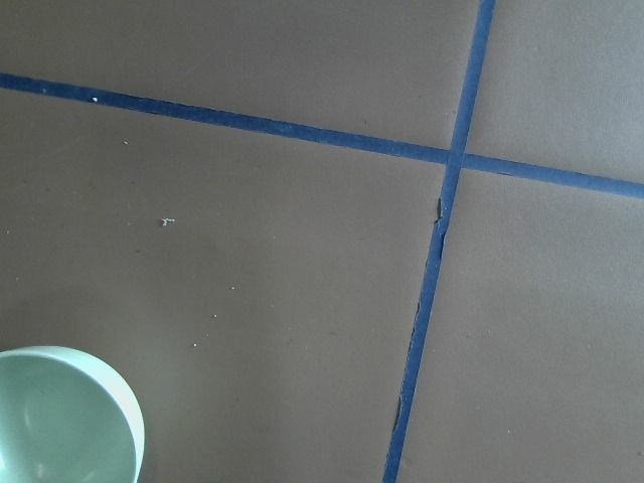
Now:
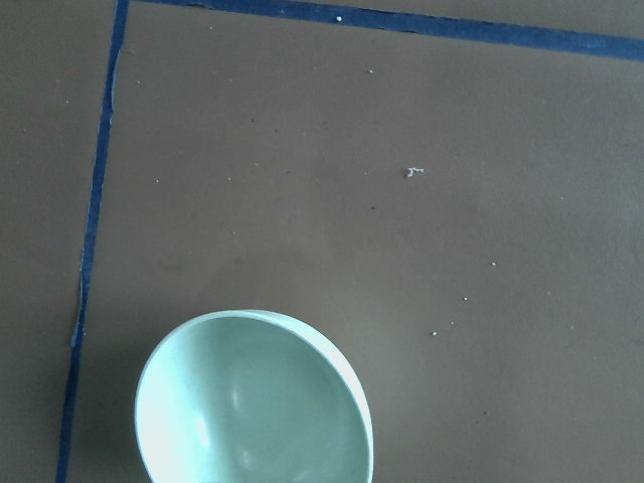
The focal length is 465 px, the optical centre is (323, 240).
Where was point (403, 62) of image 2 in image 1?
[150, 136]
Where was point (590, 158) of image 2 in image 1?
[289, 208]
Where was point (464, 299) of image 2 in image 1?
[214, 316]
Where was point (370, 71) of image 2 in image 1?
[125, 142]
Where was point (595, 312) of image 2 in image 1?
[303, 316]
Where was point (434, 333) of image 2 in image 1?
[194, 345]
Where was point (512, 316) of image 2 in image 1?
[249, 325]
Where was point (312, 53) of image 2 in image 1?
[74, 126]
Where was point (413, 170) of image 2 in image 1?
[166, 220]
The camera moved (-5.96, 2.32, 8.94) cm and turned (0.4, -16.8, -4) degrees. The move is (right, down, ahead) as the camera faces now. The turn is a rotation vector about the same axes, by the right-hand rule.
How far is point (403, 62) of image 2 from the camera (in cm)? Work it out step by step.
Same point in image 1: (150, 136)
Lens distortion: small
With the camera's turn undone = (150, 136) rotated by (-0.4, 16.8, 4) degrees = (301, 139)
Shift in x = 301 - 403 = -102 px
Pixels from centre = 301 - 323 = -22 px
Depth = (focal length · move right - pixels from centre · move ahead) / shift = (465 · (-5.96) - (-22) · 8.94) / (-102) = (-2771.4 - (-196.68)) / (-102) = -2574.72 / (-102) = 25.2 cm
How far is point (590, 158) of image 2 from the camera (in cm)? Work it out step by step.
Same point in image 1: (289, 208)
Lens distortion: small
With the camera's turn undone = (289, 208) rotated by (-0.4, 16.8, 4) degrees = (429, 213)
Shift in x = 429 - 590 = -161 px
Pixels from centre = 429 - 323 = 106 px
Depth = (focal length · move right - pixels from centre · move ahead) / shift = (465 · (-5.96) - 106 · 8.94) / (-161) = (-2771.4 - 947.64) / (-161) = -3719.04 / (-161) = 23.1 cm
